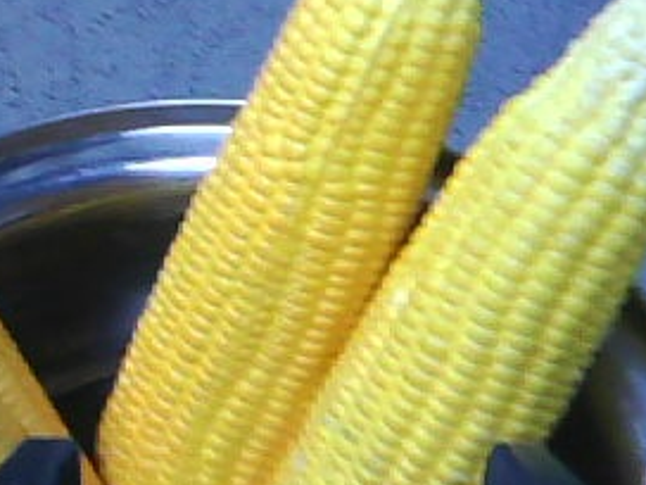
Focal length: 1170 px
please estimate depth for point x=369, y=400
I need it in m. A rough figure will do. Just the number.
0.25

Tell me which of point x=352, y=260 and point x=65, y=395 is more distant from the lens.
point x=65, y=395

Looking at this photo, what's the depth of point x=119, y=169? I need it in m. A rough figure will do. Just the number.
0.30

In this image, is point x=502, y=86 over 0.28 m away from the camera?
yes

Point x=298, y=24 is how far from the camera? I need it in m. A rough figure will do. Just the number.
0.25

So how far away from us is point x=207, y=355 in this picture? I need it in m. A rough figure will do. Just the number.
0.27

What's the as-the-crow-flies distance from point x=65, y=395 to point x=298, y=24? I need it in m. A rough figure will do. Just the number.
0.14

